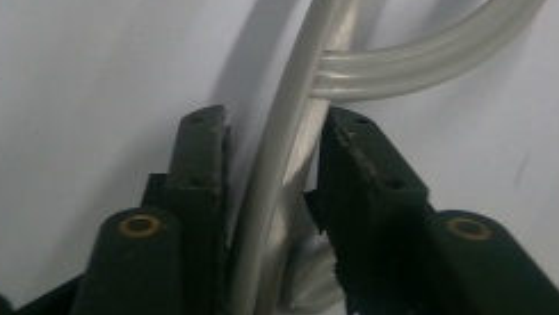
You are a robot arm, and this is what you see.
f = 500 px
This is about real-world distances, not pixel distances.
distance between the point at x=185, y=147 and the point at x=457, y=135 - 7 centimetres
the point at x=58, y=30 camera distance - 12 centimetres
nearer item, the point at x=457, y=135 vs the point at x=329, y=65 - the point at x=329, y=65
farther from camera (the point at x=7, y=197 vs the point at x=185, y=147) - the point at x=7, y=197
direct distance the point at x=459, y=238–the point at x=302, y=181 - 3 centimetres
